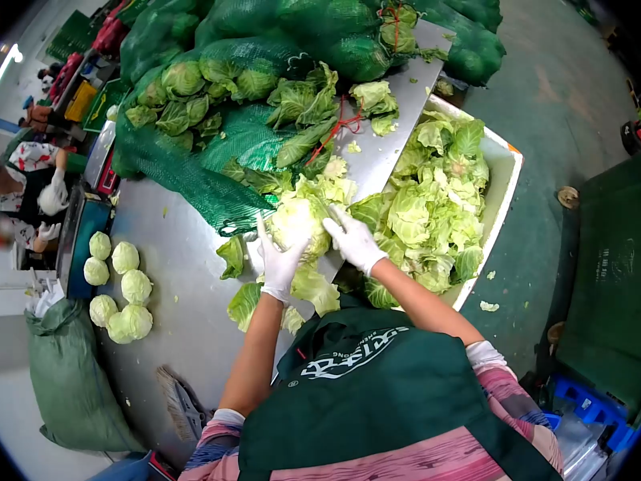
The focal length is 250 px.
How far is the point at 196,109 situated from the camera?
0.607 metres

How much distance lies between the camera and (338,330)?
43.9 cm

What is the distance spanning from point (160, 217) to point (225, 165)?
1.039 ft

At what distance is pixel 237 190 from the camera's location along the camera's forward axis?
57.8 cm

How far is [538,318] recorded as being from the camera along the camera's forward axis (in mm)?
1070

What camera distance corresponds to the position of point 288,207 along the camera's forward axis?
1.539 feet

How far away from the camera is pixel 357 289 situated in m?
0.643

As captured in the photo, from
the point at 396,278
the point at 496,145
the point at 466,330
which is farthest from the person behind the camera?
the point at 496,145

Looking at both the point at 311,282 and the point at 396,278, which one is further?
the point at 311,282

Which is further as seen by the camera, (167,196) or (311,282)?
(167,196)

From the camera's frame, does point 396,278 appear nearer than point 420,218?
Yes

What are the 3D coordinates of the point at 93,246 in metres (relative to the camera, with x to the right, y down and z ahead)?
(-0.928, 0.021, 0.681)

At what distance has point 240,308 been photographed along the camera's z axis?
0.576 meters

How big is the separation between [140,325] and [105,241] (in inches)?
16.16

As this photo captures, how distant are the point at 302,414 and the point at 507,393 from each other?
0.221 m

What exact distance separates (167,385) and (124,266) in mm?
434

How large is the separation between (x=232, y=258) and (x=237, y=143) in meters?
0.335

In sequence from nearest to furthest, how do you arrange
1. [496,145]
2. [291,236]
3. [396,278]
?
[396,278], [291,236], [496,145]

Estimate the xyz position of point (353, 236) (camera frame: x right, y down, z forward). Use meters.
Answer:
(0.057, -0.007, 0.426)

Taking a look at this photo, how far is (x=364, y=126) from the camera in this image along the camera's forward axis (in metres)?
0.579

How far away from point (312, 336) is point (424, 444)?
316 millimetres

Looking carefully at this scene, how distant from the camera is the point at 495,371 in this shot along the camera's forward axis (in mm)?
213

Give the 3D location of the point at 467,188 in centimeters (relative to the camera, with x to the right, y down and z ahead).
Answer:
(48.8, -17.5, 69.9)
